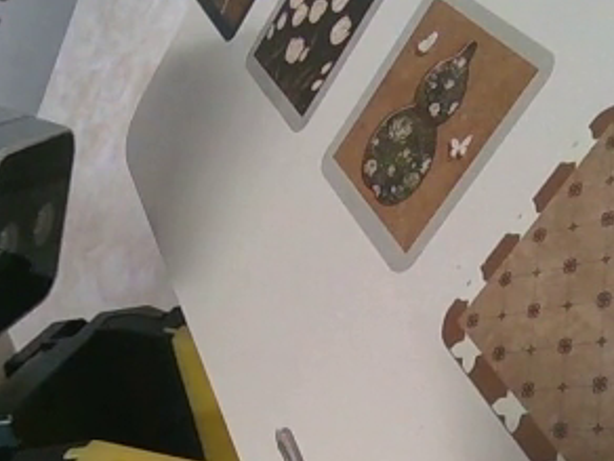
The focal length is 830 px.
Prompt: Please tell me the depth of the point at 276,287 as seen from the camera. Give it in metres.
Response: 0.161 m.

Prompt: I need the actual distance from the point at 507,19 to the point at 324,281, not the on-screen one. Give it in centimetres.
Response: 5.1 cm.

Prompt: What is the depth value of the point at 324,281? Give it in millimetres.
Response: 145 mm.

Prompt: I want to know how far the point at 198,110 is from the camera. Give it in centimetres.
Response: 21.4 cm.

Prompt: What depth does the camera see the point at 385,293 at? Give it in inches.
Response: 5.0 in.

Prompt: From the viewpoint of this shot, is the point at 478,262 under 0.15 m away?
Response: Yes.

